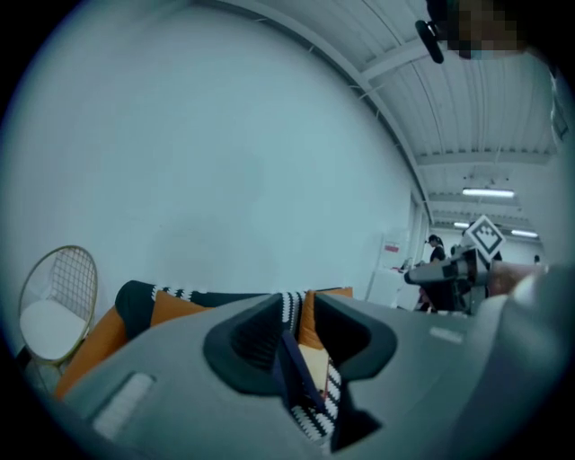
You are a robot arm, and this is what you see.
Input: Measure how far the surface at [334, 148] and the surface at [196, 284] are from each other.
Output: around 1384 mm
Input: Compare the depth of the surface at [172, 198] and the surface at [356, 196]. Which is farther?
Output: the surface at [356, 196]
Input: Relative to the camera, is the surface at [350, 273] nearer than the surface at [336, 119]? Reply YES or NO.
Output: NO
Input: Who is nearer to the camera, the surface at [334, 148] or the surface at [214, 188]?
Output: the surface at [214, 188]
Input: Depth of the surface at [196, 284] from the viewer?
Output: around 604 mm
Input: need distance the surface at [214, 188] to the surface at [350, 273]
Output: around 1392 mm
